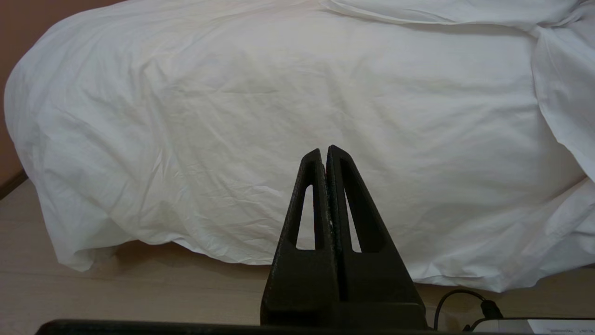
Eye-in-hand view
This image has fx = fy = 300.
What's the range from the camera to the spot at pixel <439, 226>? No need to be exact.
Approximately 0.50 metres
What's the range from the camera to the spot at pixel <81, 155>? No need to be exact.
Approximately 0.54 metres
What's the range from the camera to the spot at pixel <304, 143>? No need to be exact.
Approximately 0.50 metres
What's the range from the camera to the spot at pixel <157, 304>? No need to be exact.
Approximately 0.79 metres
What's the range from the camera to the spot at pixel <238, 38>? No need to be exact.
Approximately 0.52 metres
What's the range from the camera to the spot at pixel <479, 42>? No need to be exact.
Approximately 0.45 metres
